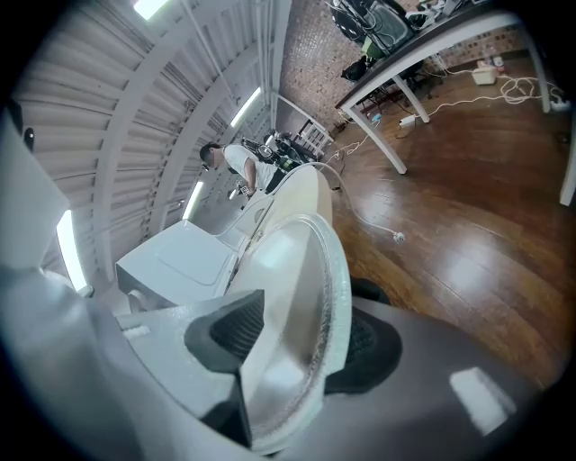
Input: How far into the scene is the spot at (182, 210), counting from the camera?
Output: 11.8 ft
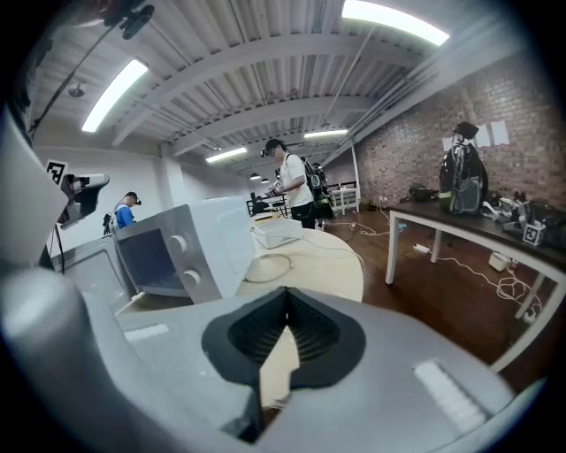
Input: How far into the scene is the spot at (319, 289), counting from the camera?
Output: 0.9 ft
